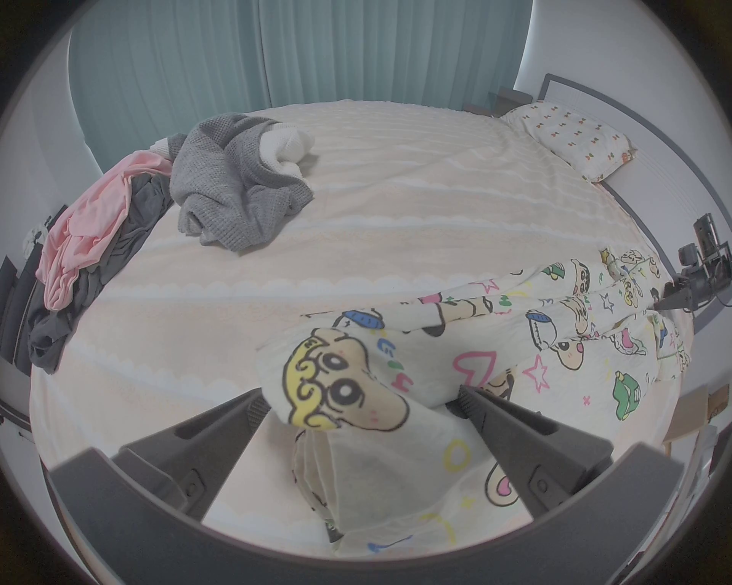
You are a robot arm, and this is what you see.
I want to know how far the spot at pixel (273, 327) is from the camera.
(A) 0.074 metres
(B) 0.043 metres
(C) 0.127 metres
C
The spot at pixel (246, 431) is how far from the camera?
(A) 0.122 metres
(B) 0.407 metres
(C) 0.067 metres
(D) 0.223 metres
C
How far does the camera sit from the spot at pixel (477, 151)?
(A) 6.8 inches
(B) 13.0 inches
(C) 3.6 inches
B
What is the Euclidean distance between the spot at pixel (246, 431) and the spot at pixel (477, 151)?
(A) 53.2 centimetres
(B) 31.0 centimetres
A
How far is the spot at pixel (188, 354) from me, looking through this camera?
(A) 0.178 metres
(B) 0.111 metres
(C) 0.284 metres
B
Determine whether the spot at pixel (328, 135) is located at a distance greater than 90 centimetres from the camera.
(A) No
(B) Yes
A
